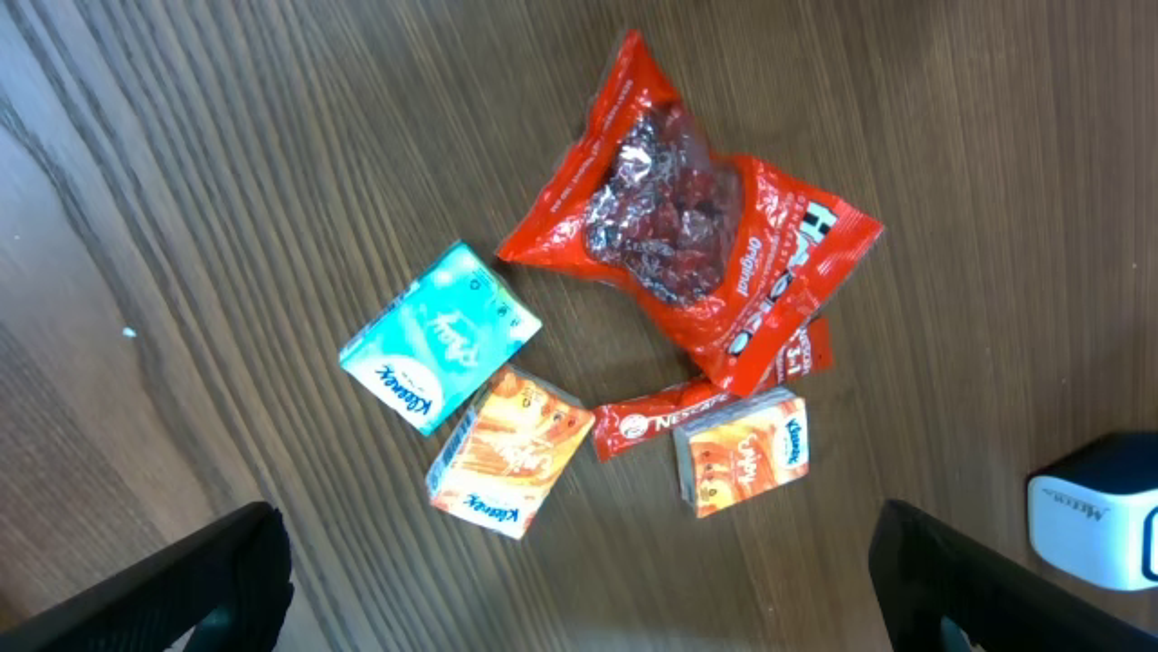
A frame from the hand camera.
**Question:** Let me know the depth of the packet located at (525, 424). Answer in millimeters.
**Answer:** 275 mm.

**Question:** How wide does the packet located at (525, 424) measure, in millimeters?
**Answer:** 54 mm.

